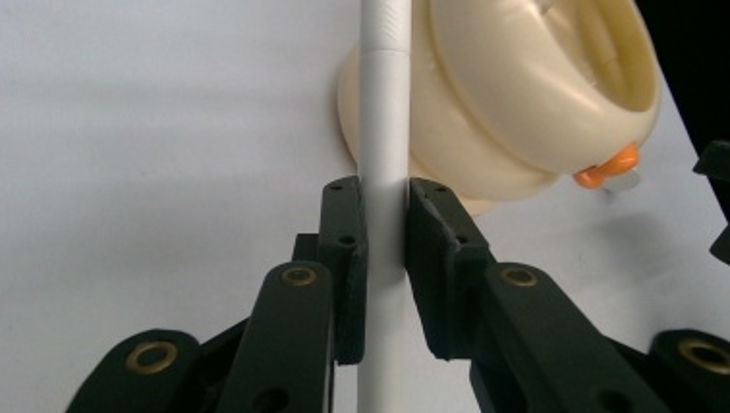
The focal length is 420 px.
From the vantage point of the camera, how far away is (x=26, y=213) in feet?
0.393

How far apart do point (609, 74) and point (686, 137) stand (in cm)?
36.6

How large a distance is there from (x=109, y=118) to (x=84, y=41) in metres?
0.030

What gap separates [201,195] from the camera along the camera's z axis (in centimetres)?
15.1

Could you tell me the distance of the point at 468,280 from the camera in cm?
7.3

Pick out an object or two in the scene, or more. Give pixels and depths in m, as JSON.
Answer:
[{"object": "slim white stick", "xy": [383, 151], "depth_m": 0.091}]

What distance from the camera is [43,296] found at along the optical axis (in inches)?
4.58

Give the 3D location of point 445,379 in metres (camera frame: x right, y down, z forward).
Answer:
(0.036, 0.077, 0.186)

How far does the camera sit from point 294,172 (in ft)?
0.575

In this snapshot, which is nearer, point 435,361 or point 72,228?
point 72,228

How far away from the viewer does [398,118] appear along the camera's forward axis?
91mm

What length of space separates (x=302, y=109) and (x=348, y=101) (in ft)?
0.073

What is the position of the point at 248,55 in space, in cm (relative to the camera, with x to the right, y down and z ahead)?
(-5.1, -6.6, 17.9)

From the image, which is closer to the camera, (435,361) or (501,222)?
(435,361)

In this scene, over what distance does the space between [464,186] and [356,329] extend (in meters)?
0.100

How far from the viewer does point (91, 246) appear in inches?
4.99

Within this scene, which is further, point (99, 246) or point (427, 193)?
point (99, 246)

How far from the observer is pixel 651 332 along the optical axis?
0.982ft
